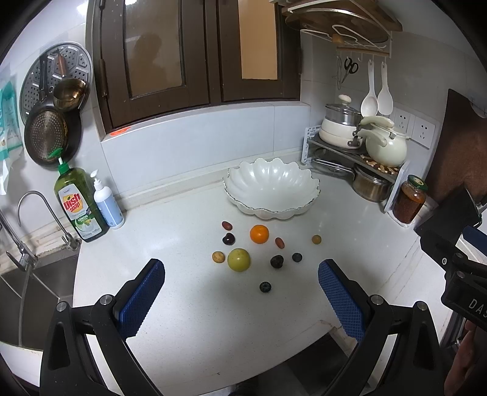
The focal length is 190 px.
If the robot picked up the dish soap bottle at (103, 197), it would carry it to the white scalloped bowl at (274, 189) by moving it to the right in the frame.
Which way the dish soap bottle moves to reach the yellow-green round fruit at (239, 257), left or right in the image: right.
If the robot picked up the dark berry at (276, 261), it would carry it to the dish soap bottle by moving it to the left in the frame.
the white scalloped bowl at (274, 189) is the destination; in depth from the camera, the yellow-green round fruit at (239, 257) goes farther
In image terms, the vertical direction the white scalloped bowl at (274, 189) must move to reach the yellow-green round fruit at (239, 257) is down.
